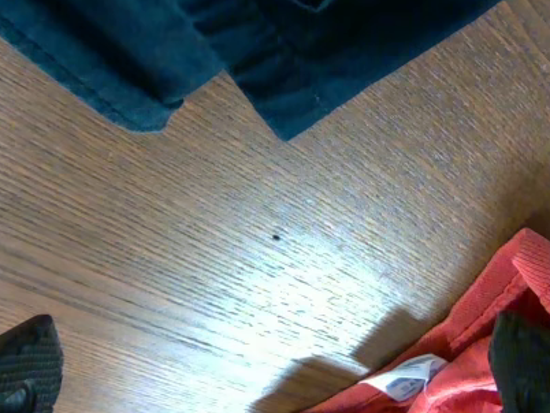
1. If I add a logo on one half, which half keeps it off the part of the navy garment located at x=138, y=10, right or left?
right
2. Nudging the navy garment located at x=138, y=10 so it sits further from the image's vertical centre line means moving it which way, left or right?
left
